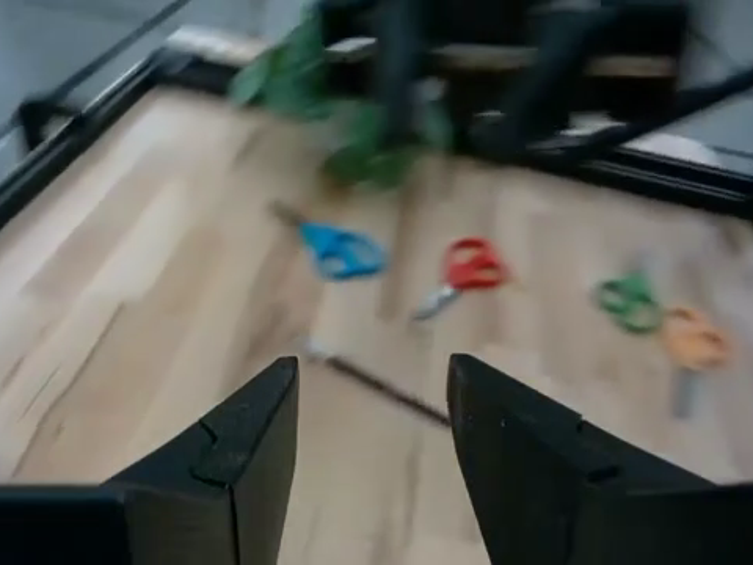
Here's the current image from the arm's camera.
From where this photo was taken, how far away is the green plant? I need it in cm. Digits only. 48.1
what sideways move puts the gripper in line with the green plant? I need it in cm. Digits only. Positive means right. -5.7
Teleop question: on the wrist feed, do I drive up or down to aim at the green plant? up
